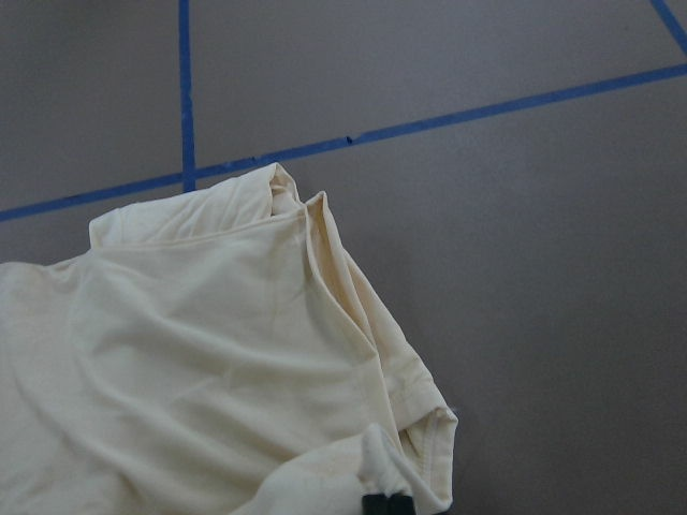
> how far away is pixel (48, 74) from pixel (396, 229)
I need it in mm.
365mm
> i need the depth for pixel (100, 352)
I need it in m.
0.31m
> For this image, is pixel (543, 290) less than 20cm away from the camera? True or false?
False
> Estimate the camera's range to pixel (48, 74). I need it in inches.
18in
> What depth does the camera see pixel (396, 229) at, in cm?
34cm
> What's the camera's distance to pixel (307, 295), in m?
0.32m
